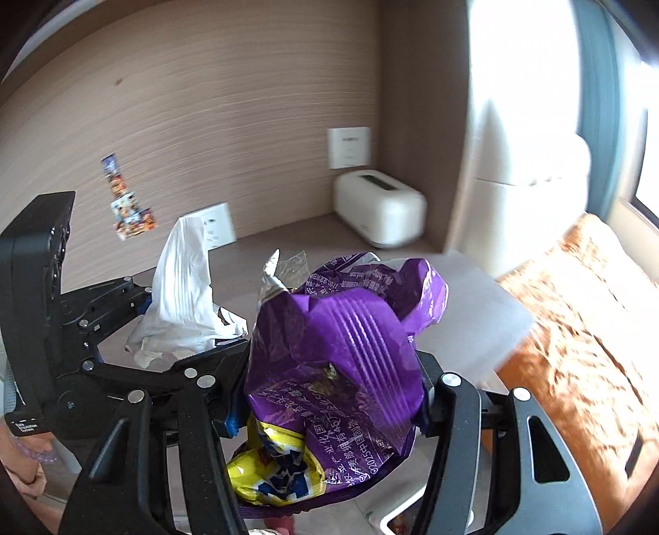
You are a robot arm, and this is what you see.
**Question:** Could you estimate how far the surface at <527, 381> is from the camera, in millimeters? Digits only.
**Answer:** 465

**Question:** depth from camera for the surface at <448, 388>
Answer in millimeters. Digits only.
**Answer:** 71

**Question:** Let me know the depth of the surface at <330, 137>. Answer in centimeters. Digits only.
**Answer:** 43.7

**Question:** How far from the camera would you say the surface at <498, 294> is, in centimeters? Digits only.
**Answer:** 33.8

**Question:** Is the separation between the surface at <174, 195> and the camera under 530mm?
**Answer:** Yes

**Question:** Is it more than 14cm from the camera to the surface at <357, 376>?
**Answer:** No

